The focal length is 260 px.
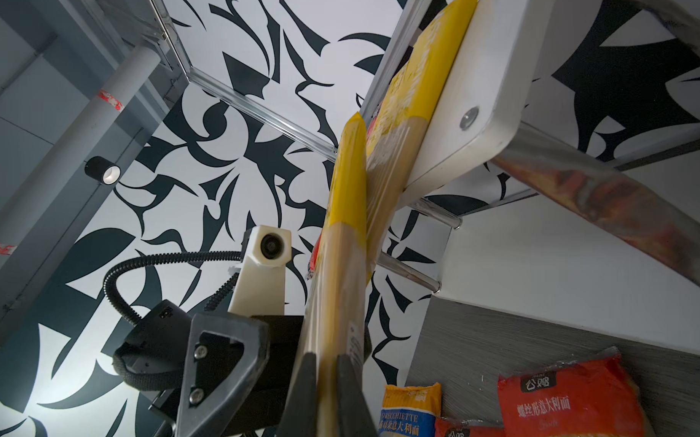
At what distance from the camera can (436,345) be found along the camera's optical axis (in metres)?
0.644

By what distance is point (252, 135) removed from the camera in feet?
2.591

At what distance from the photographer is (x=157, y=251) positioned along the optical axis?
654 millimetres

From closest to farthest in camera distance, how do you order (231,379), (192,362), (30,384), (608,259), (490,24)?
1. (231,379)
2. (192,362)
3. (490,24)
4. (608,259)
5. (30,384)

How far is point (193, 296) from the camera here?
0.656 meters

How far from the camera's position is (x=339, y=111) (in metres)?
0.668

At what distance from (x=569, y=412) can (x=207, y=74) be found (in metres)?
1.033

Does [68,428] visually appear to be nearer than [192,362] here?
No

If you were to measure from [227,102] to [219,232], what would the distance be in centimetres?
39.4

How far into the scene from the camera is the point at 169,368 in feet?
0.670

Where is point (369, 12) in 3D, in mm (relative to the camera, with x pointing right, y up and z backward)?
(31, 318, -427)

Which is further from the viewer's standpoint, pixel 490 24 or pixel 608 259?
pixel 608 259

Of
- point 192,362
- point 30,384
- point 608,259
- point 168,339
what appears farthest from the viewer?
point 30,384

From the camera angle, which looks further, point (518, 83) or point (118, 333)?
point (118, 333)

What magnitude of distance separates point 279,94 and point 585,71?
631 millimetres

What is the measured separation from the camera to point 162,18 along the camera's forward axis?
61.6 centimetres

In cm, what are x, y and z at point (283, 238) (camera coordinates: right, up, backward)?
(-6.3, -1.7, -23.0)

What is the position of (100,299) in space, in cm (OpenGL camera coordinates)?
(-63.1, -19.3, -60.0)

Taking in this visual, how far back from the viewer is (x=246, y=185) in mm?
752

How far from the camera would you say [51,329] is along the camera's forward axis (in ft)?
1.849

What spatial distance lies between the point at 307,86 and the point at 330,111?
8.4cm

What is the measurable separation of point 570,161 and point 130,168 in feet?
2.990

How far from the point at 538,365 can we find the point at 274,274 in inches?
17.31
